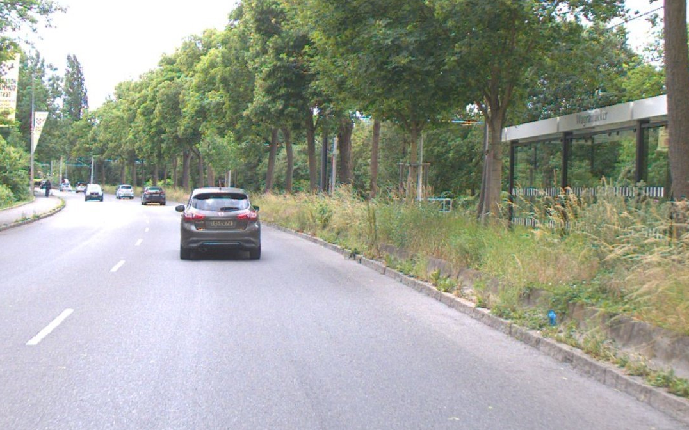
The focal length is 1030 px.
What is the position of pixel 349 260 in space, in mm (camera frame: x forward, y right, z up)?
(22408, 110, -924)

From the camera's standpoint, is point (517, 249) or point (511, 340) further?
point (517, 249)

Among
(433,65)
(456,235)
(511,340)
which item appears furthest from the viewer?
(433,65)

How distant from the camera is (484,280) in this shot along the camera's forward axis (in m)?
14.1

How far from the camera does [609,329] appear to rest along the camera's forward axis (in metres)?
9.33

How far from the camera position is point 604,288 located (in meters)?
10.8

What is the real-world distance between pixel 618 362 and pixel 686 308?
2.31ft

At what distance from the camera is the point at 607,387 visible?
331 inches

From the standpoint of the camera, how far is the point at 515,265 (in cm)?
1344

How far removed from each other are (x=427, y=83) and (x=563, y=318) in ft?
36.5

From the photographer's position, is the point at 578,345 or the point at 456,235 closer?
the point at 578,345

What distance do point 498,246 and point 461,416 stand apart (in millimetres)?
7325

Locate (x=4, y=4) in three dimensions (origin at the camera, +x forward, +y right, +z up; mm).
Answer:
(36661, -12315, 7268)

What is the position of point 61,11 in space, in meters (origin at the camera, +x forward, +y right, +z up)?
(37.53, -10.48, 7.20)

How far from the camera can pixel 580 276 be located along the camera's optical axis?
11.9 meters

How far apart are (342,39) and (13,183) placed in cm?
5954

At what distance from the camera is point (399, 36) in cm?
1797

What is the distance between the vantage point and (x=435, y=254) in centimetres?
1774

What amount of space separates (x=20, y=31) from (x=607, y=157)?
3153 centimetres

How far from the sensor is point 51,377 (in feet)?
27.1

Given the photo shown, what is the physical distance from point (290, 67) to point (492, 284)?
25727mm

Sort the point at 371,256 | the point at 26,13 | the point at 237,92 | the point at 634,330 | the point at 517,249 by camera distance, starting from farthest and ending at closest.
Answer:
the point at 237,92
the point at 26,13
the point at 371,256
the point at 517,249
the point at 634,330
